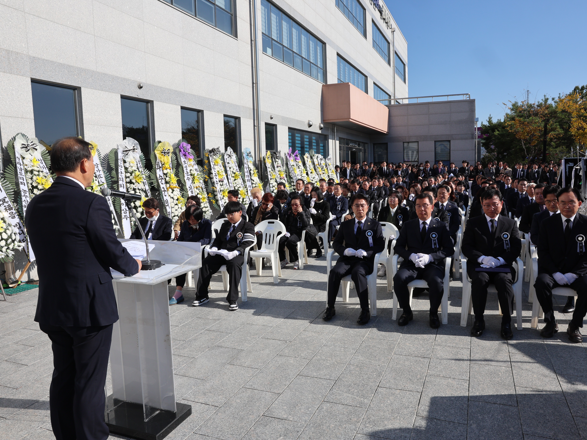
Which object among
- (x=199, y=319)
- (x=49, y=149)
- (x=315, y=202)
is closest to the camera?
(x=199, y=319)

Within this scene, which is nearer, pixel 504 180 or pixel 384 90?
pixel 504 180

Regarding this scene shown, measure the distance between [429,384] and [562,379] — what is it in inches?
41.4

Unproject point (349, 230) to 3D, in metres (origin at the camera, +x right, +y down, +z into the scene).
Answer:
(0.70, 0.13, 5.21)

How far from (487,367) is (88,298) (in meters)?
3.11

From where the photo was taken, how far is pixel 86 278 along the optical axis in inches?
86.1

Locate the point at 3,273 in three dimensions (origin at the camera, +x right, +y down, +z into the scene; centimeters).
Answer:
(-436, 81, 630)

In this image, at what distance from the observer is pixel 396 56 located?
31.5m

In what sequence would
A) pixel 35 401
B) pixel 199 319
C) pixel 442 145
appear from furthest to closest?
1. pixel 442 145
2. pixel 199 319
3. pixel 35 401

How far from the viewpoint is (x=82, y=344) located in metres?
2.24

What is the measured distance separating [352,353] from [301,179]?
22.4ft

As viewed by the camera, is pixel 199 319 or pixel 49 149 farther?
pixel 49 149

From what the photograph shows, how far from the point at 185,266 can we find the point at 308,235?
5.39 metres

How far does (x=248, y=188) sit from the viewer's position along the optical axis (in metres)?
11.6

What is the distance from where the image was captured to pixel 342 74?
2007cm

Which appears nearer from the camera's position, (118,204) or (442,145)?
(118,204)

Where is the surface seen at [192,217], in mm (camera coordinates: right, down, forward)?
(-1488, -41, 6100)

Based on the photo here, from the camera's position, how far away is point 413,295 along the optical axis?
18.6ft

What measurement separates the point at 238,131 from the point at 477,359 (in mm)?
9864

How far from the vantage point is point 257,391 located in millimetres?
3198

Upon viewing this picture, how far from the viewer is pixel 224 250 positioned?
18.1 feet

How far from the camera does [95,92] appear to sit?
25.1ft

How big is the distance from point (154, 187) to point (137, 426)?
6.66 metres
